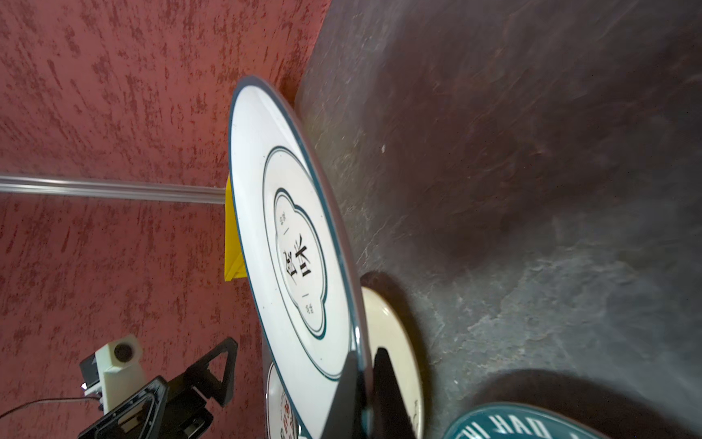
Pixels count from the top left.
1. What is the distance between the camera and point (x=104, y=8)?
40 cm
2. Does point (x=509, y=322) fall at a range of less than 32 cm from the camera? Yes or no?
yes
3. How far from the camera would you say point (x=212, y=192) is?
88 cm
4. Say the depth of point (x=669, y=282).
10 cm
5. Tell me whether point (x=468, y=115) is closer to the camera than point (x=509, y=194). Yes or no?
no
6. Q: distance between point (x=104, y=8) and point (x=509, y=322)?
62 cm
